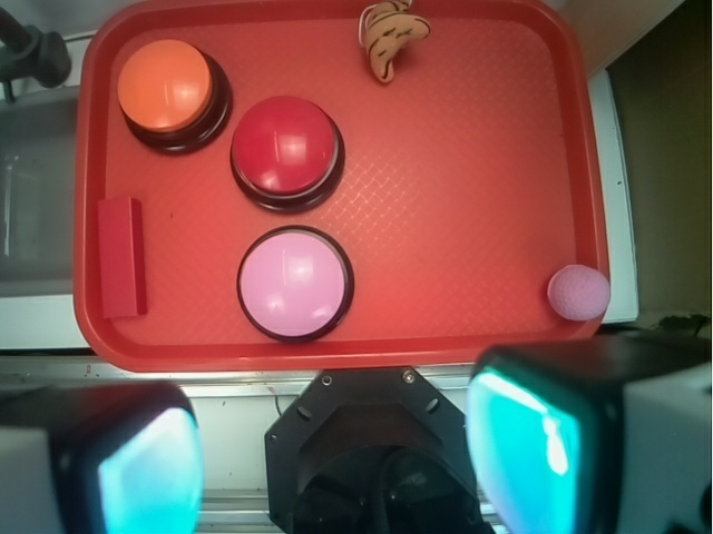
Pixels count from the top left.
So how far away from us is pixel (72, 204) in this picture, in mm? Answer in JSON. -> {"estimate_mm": 284}
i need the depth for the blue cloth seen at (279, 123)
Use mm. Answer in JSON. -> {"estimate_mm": null}
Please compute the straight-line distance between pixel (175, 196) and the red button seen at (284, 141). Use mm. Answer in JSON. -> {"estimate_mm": 103}
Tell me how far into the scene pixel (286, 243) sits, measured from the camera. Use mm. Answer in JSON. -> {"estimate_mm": 249}
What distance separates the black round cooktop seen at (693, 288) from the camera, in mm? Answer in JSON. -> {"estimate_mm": null}
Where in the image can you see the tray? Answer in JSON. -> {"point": [468, 199]}
